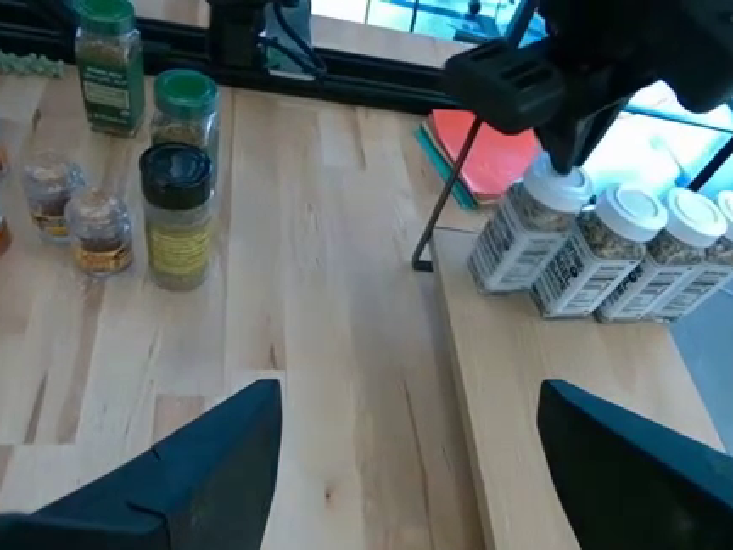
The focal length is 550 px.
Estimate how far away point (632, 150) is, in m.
0.694
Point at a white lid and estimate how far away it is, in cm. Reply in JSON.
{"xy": [632, 213], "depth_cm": 34.5}
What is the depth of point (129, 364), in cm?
36.9
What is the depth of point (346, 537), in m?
0.337
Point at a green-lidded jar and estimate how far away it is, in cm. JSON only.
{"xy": [107, 34], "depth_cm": 42.3}
